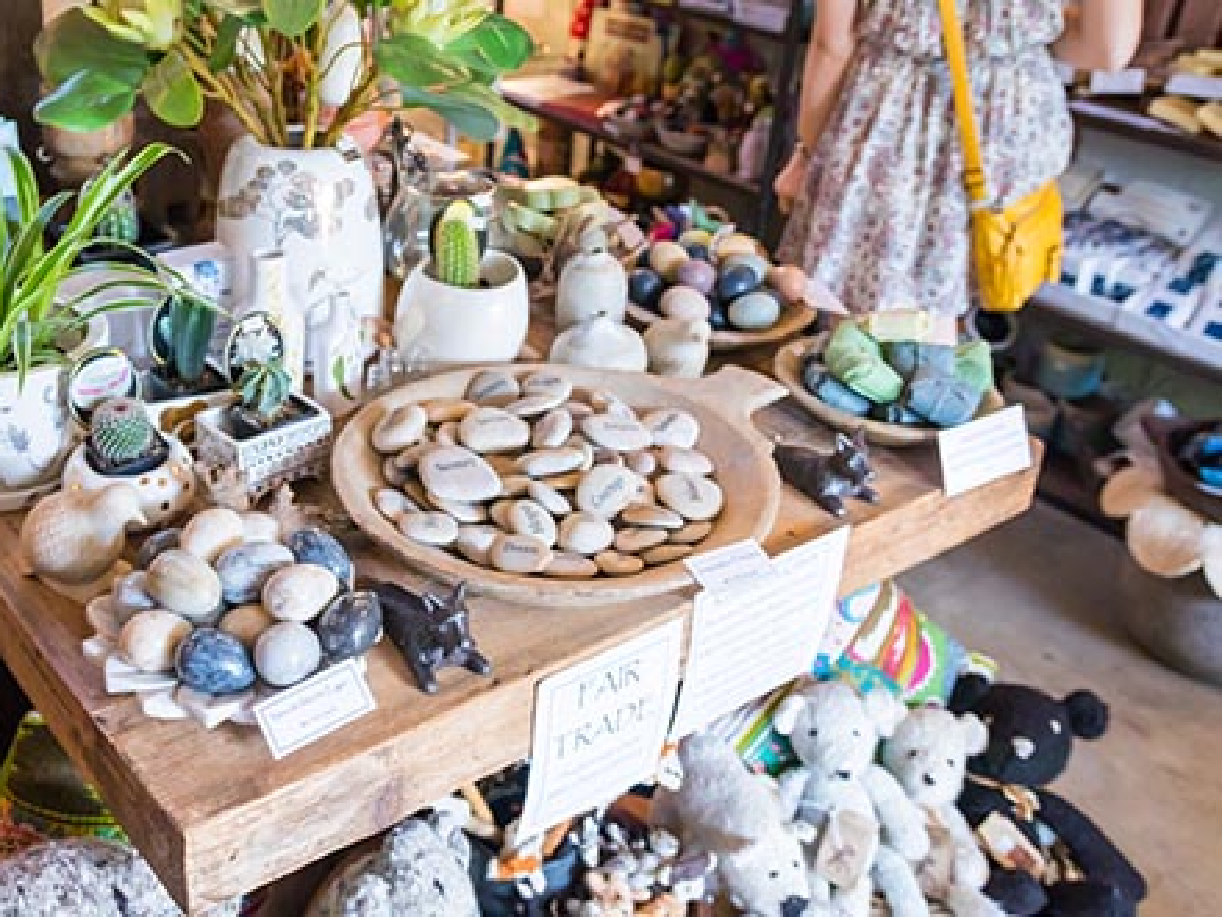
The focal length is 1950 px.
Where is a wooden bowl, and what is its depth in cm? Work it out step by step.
Position in the image: (637, 393)
Opposite edges: (342, 504), (770, 459)
Size in pixels = sqrt((770 - 342)^2 + (504 - 459)^2) = 430 px
Physical size: about 35.7 cm
Distance = focal length * physical size / size in pixels = 1950 * 35.7 / 430 = 161.9 cm
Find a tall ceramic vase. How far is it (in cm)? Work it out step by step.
Position in the image: (304, 220)
Opposite edges: (229, 154), (381, 307)
Size in pixels = sqrt((381 - 229)^2 + (307 - 154)^2) = 216 px
Physical size: about 19.4 cm
Distance = focal length * physical size / size in pixels = 1950 * 19.4 / 216 = 175.1 cm
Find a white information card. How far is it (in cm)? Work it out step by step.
Position in the image: (601, 726)
Opposite edges: (523, 835), (679, 621)
Size in pixels = sqrt((679 - 523)^2 + (835 - 621)^2) = 265 px
Physical size: about 20.8 cm
Distance = focal length * physical size / size in pixels = 1950 * 20.8 / 265 = 153.1 cm
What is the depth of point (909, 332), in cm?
179.9
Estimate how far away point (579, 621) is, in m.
1.505
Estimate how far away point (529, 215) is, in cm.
206.4
